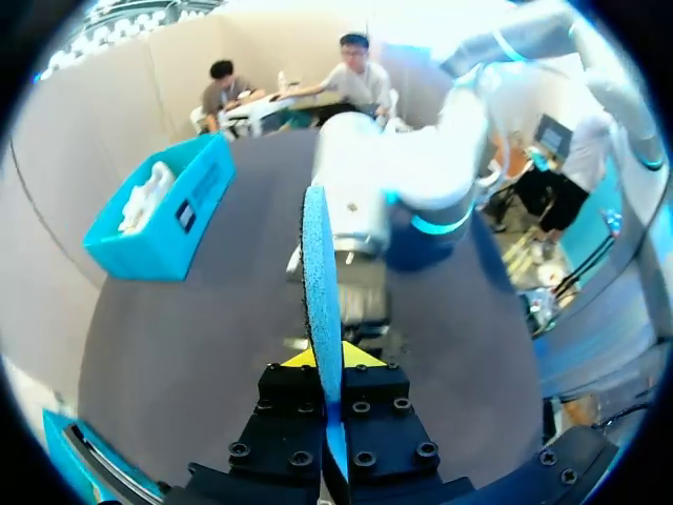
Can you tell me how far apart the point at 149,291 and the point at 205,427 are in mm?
296

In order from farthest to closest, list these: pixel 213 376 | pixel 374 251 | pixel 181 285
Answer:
1. pixel 181 285
2. pixel 213 376
3. pixel 374 251

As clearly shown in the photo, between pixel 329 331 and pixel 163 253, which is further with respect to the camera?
pixel 163 253

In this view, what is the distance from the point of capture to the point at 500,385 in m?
0.228

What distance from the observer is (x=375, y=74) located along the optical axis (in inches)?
44.19

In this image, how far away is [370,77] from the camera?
114.8cm

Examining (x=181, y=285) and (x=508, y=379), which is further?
(x=181, y=285)

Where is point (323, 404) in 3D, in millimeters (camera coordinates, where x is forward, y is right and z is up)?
(74, -5, -58)

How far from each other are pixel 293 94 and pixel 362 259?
172.2 cm

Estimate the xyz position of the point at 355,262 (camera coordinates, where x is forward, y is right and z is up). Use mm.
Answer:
(208, 20, -5)

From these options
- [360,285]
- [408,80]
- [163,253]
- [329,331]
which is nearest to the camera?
[329,331]

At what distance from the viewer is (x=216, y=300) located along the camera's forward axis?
1.099 ft

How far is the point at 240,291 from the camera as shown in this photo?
345 mm

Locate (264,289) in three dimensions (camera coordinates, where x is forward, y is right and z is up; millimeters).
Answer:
(347, -114, -52)

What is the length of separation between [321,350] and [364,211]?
6.87 inches

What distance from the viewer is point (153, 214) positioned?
268 mm

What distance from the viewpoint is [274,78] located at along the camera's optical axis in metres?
1.520

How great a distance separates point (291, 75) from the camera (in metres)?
1.504

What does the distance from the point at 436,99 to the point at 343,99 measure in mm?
808

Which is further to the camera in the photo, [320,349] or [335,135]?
[335,135]

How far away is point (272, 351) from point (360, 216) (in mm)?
218

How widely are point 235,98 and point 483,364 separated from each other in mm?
2173

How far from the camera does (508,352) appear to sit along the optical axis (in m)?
0.257
